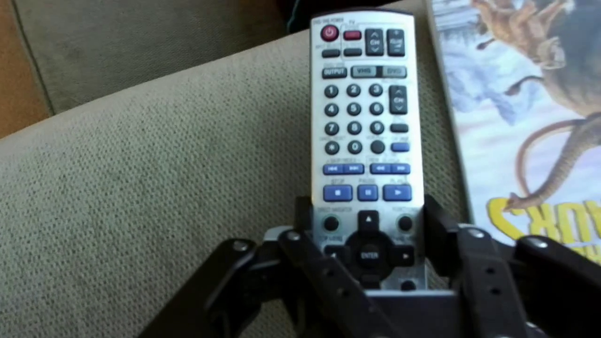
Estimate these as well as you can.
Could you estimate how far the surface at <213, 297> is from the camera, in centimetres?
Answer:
9.1 cm
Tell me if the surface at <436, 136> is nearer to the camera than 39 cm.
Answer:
Yes
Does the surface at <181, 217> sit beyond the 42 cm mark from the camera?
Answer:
No
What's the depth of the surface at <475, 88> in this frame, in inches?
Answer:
7.3 in
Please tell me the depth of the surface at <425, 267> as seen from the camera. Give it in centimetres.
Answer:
14.9 cm
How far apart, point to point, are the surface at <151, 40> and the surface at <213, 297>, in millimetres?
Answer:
465 mm
